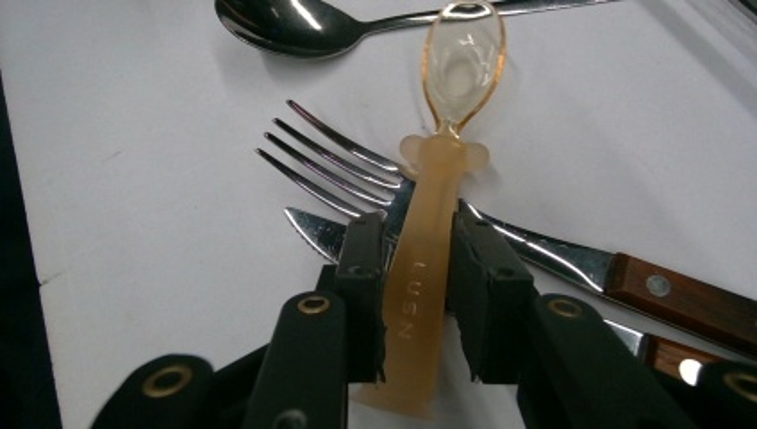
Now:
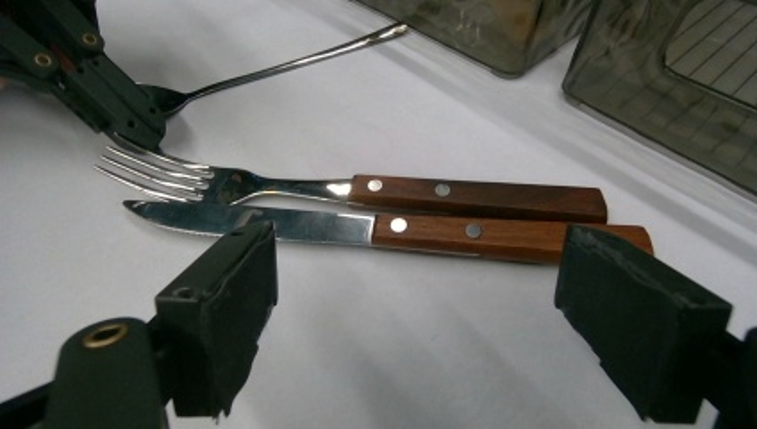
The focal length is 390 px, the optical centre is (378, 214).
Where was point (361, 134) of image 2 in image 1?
[619, 166]
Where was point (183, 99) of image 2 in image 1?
[356, 31]
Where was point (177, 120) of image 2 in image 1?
[348, 67]
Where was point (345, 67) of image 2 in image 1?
[598, 30]
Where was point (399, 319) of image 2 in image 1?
out of view
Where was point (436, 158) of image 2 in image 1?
[736, 242]
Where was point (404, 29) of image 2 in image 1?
out of view
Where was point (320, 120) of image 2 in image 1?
[557, 122]
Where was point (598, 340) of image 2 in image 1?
on the gripper
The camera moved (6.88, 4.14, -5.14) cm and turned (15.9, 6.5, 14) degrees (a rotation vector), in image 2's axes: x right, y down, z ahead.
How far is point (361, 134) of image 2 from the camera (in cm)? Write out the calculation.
Match in image 1: (619, 166)
Lens distortion: small
Without the rotation = (619, 166) rotated by (-15.9, -6.5, -14) degrees = (555, 226)
Shift in x = 555 - 361 = 194 px
Pixels from centre = 555 - 378 = 177 px
Depth = (focal length * move right - pixels from centre * move ahead) / shift = (390 * 6.88 - 177 * (-5.14)) / 194 = (2683.2 - (-909.78)) / 194 = 3592.98 / 194 = 18.5 cm
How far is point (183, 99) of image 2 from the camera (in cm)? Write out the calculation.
Match in image 1: (356, 31)
Lens distortion: small
Without the rotation = (356, 31) rotated by (-15.9, -6.5, -14) degrees = (286, 163)
Shift in x = 286 - 183 = 103 px
Pixels from centre = 286 - 378 = -92 px
Depth = (focal length * move right - pixels from centre * move ahead) / shift = (390 * 6.88 - (-92) * (-5.14)) / 103 = (2683.2 - 472.88) / 103 = 2210.32 / 103 = 21.5 cm
